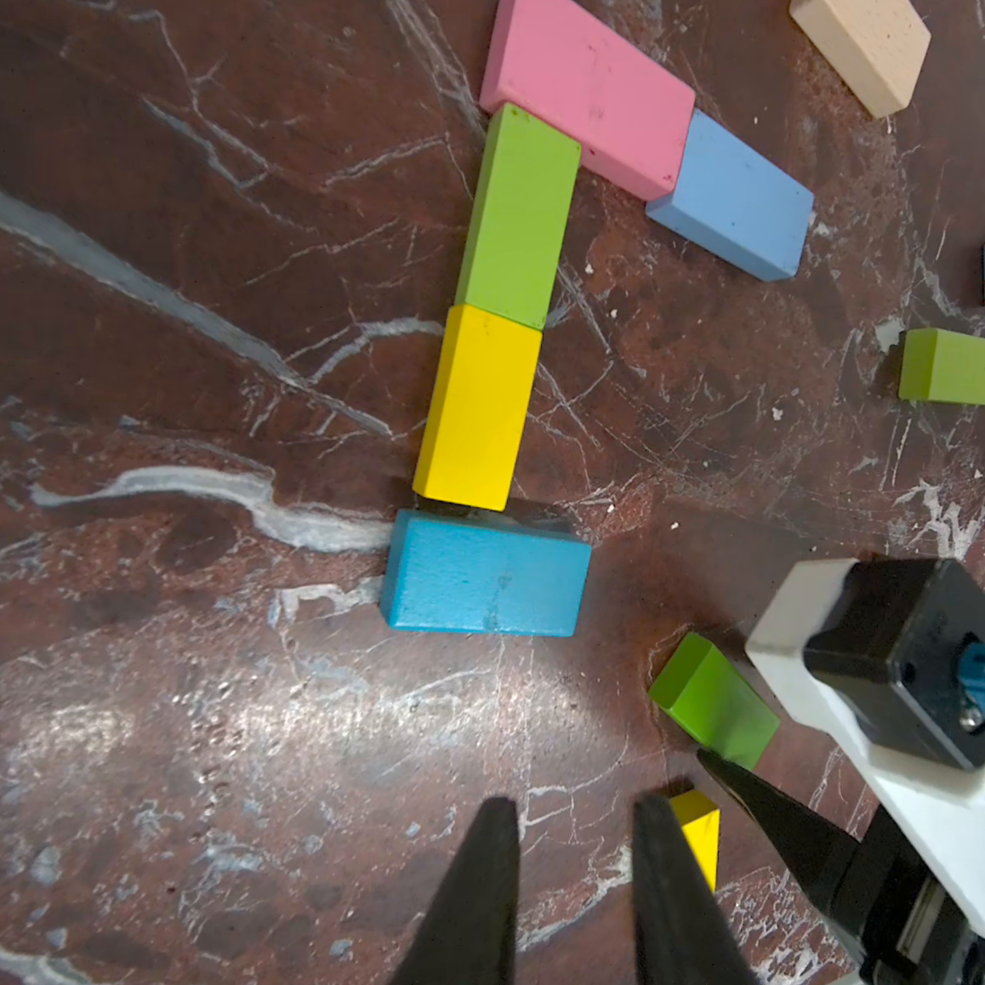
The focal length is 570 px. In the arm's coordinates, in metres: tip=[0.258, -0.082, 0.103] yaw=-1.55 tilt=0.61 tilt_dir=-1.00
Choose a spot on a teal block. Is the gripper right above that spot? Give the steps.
Teal block: at (487, 574)
Where the gripper would land: (419, 633)
Error right in the picture ≈ 0.016 m
Error up in the picture ≈ 0.019 m
Picture right, in the arm's axes = (cos(yaw), sin(yaw)) = (cos(-1.55), sin(-1.55)) = (0.021, -1.000)
Picture up, in the arm's axes = (-sin(yaw), cos(yaw)) = (1.000, 0.021)
Move = error right * picture right + error up * picture up = 0.016 * (0.021, -1.000) + 0.019 * (1.000, 0.021) = (0.019, -0.016) m
Goal = tip + move = (0.258, -0.082) + (0.019, -0.016) = (0.277, -0.098) m
Length of the move = sqrt(0.019^2 + (-0.016)^2) = 0.025 m
Lined up (within 0.02 m)? 0.025 >= 0.02, so no
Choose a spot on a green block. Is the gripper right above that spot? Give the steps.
Green block: at (519, 214)
Where the gripper would land: (419, 633)
Error right in the picture ≈ 0.028 m
Error up in the picture ≈ 0.112 m
Picture right, in the arm's axes = (cos(yaw), sin(yaw)) = (cos(-1.55), sin(-1.55)) = (0.021, -1.000)
Picture up, in the arm's axes = (-sin(yaw), cos(yaw)) = (1.000, 0.021)
Move = error right * picture right + error up * picture up = 0.028 * (0.021, -1.000) + 0.112 * (1.000, 0.021) = (0.113, -0.026) m
Goal = tip + move = (0.258, -0.082) + (0.113, -0.026) = (0.371, -0.108) m
Length of the move = sqrt(0.113^2 + (-0.026)^2) = 0.116 m
Lined up (within 0.02 m)? 0.116 >= 0.02, so no
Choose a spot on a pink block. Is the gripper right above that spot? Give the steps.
Pink block: at (584, 92)
Where the gripper would land: (419, 633)
Error right in the picture ≈ 0.047 m
Error up in the picture ≈ 0.144 m
Picture right, in the arm's axes = (cos(yaw), sin(yaw)) = (cos(-1.55), sin(-1.55)) = (0.021, -1.000)
Picture up, in the arm's axes = (-sin(yaw), cos(yaw)) = (1.000, 0.021)
Move = error right * picture right + error up * picture up = 0.047 * (0.021, -1.000) + 0.144 * (1.000, 0.021) = (0.145, -0.044) m
Goal = tip + move = (0.258, -0.082) + (0.145, -0.044) = (0.403, -0.126) m
Length of the move = sqrt(0.145^2 + (-0.044)^2) = 0.152 m
Lined up (within 0.02 m)? 0.152 >= 0.02, so no
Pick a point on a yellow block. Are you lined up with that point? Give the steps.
Yellow block: at (478, 406)
Where the gripper would land: (419, 633)
Error right in the picture ≈ 0.015 m
Error up in the picture ≈ 0.064 m
Picture right, in the arm's axes = (cos(yaw), sin(yaw)) = (cos(-1.55), sin(-1.55)) = (0.021, -1.000)
Picture up, in the arm's axes = (-sin(yaw), cos(yaw)) = (1.000, 0.021)
Move = error right * picture right + error up * picture up = 0.015 * (0.021, -1.000) + 0.064 * (1.000, 0.021) = (0.064, -0.014) m
Goal = tip + move = (0.258, -0.082) + (0.064, -0.014) = (0.322, -0.096) m
Length of the move = sqrt(0.064^2 + (-0.014)^2) = 0.066 m
Lined up (within 0.02 m)? 0.066 >= 0.02, so no
